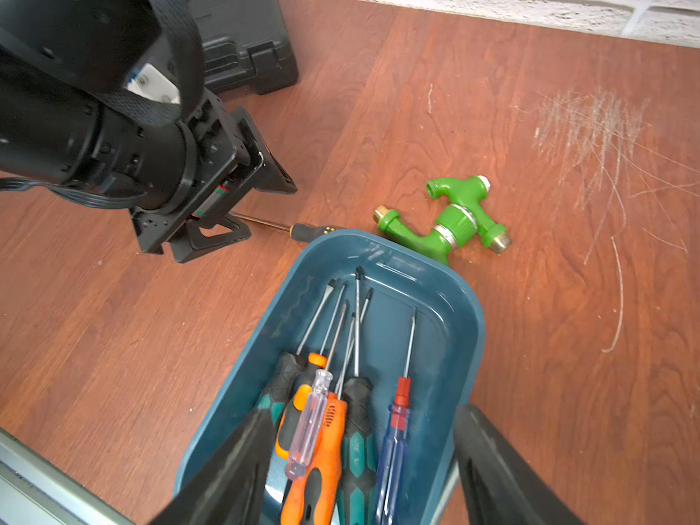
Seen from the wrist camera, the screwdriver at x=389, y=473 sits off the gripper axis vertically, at 6.1 inches down.
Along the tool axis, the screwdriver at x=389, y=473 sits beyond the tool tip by 3.0 inches.
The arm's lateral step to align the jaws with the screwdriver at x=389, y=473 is 0.6 inches right.
